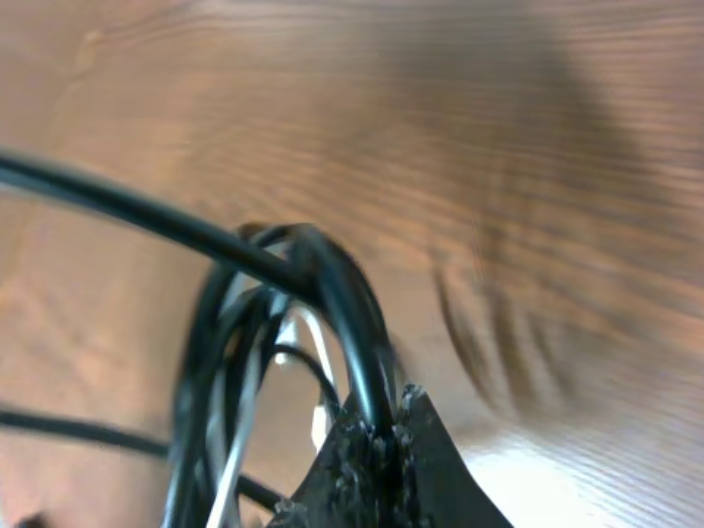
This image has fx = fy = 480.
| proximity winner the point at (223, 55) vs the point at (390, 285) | the point at (390, 285) |
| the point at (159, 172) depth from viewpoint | 541 millimeters |
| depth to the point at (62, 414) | 559 millimeters |
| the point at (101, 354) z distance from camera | 532 millimeters |
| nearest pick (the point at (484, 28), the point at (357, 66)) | the point at (484, 28) |
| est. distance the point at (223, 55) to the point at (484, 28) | 308 millimeters |
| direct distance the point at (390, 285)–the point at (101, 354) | 379 millimeters |
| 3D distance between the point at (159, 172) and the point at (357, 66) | 278 millimeters |
